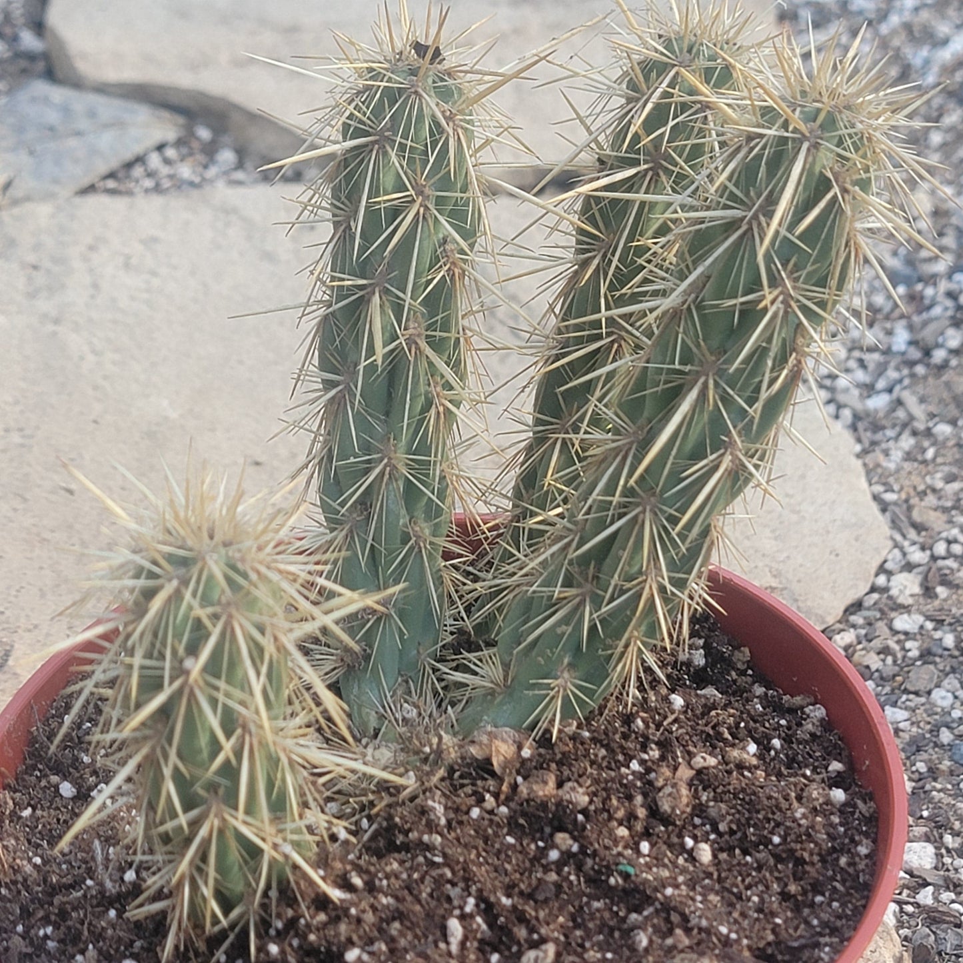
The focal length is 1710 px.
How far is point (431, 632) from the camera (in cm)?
32.3
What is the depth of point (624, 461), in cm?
28.0
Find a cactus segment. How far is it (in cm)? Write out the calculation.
Pixel: (394, 357)
Edge pixels: (374, 728), (408, 30)
Size in the image = √((408 − 374)² + (728 − 30)²) = 699 px
Physical size ≈ 11.9 cm
Depth = focal length × physical size / size in the image = 1710 × 11.9 / 699 = 29.1 cm
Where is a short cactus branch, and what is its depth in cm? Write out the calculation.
Pixel: (218, 706)
Edge pixels: (211, 478), (222, 930)
Size in the image = √((222 − 211)² + (930 − 478)²) = 452 px
Physical size ≈ 6.7 cm
Depth = focal length × physical size / size in the image = 1710 × 6.7 / 452 = 25.3 cm
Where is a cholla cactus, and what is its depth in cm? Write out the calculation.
Pixel: (697, 381)
Edge pixels: (529, 723), (852, 49)
Size in the image = √((852 − 529)² + (723 − 49)²) = 747 px
Physical size ≈ 11.8 cm
Depth = focal length × physical size / size in the image = 1710 × 11.8 / 747 = 27.0 cm
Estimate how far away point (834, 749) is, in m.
0.32
